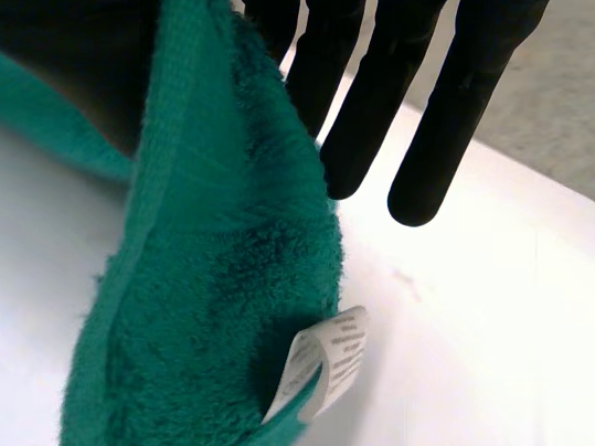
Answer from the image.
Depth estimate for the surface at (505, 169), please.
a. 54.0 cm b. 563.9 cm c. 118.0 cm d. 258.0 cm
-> a
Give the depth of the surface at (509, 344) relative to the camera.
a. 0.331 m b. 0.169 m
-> a
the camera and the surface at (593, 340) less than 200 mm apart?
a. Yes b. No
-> b
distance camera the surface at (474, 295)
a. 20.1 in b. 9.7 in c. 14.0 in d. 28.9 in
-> c
